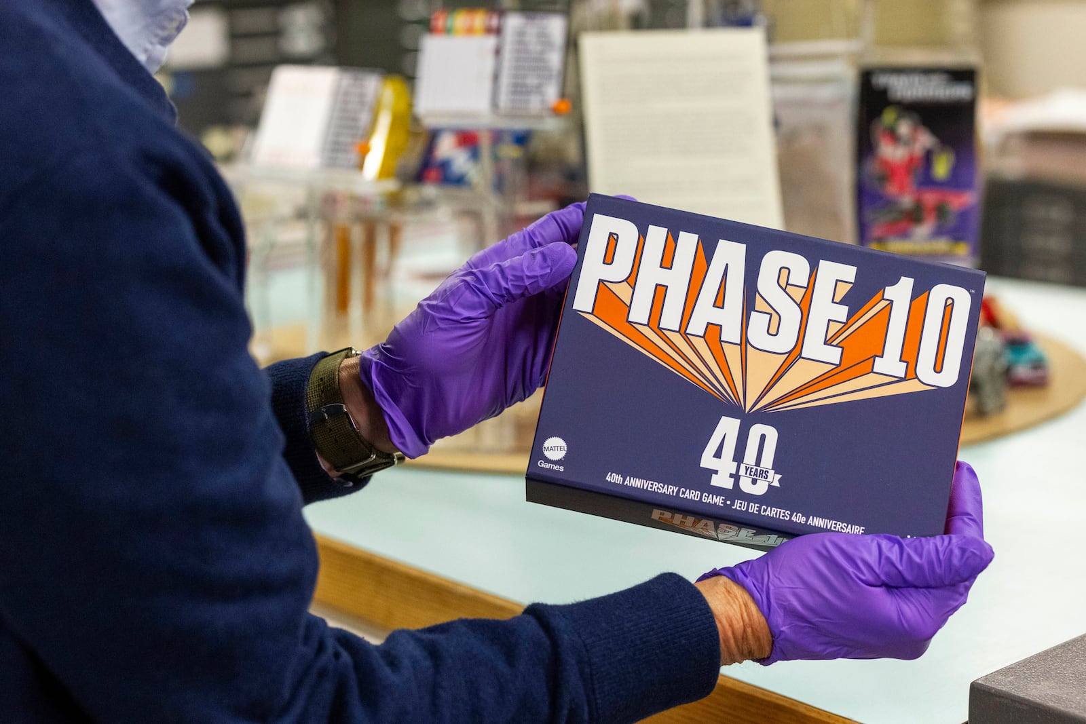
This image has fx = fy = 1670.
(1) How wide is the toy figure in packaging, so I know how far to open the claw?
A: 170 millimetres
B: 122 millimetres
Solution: B
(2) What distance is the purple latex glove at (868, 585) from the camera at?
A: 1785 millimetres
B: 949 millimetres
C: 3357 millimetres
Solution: B
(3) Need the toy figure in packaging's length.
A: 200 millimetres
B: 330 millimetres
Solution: A
